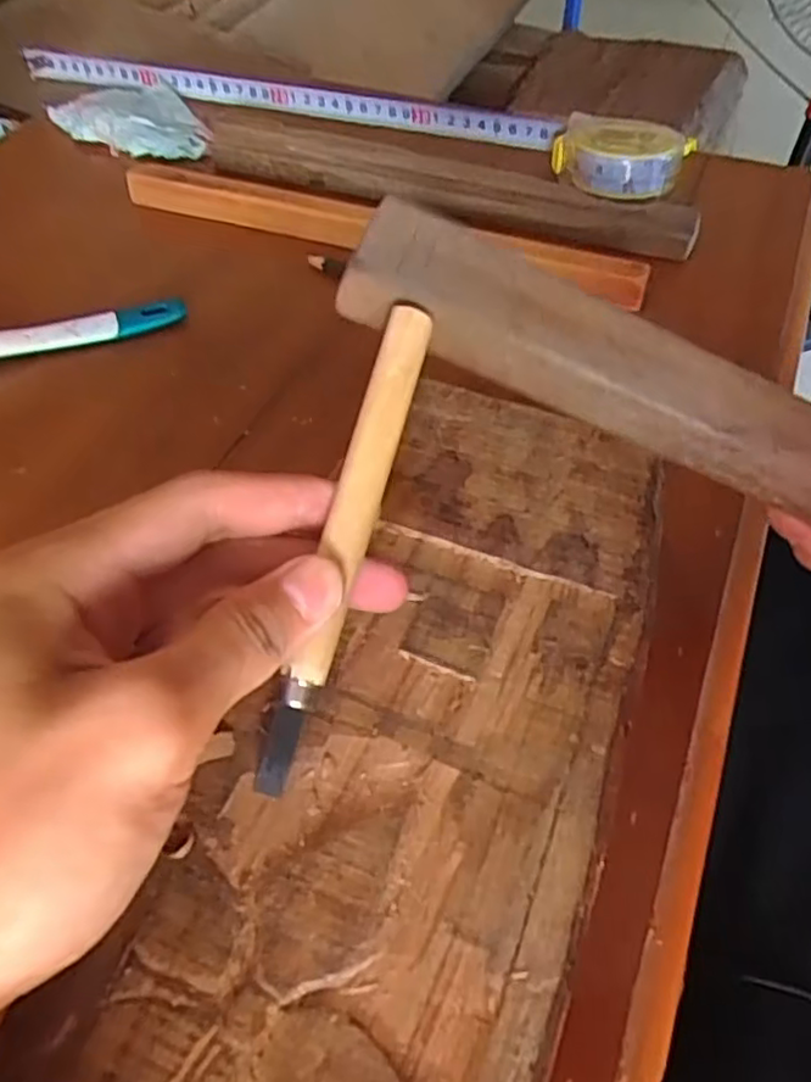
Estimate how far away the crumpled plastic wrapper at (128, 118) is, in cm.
50.9
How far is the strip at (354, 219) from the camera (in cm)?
40.8
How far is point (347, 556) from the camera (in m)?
0.187
